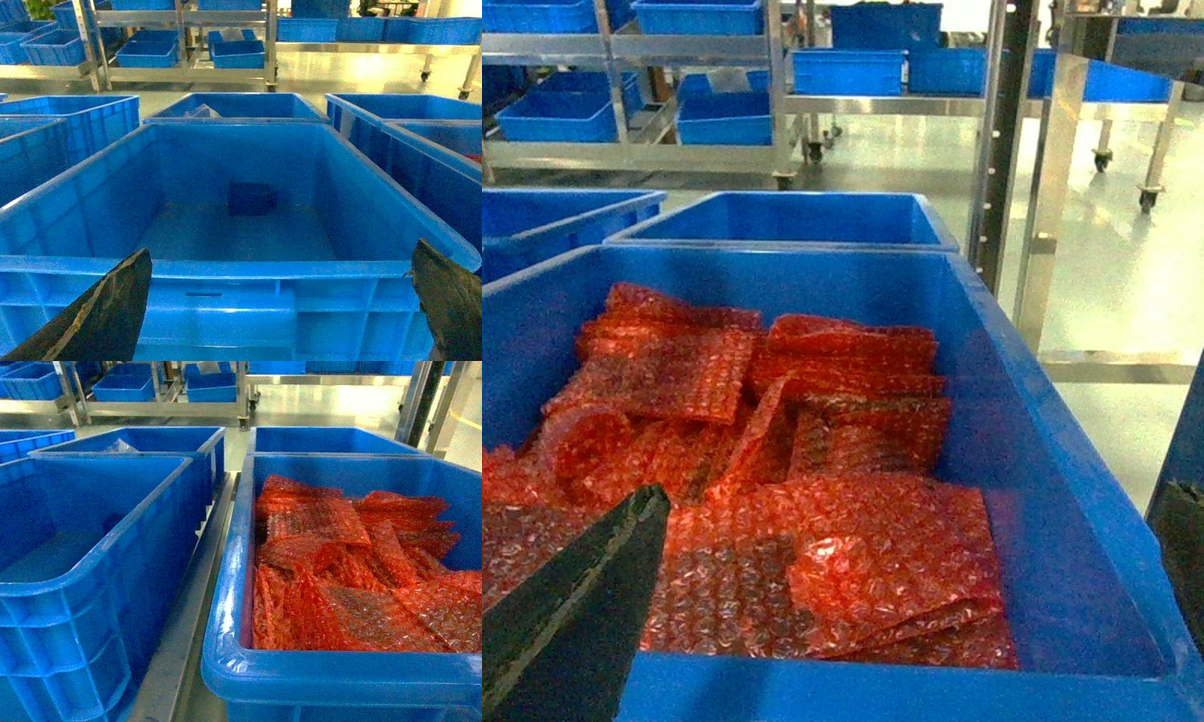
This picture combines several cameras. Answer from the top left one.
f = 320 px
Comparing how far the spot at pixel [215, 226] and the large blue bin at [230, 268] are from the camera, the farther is the spot at pixel [215, 226].
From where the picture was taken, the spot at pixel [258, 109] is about 1006mm away.
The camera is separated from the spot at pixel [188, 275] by 166mm.
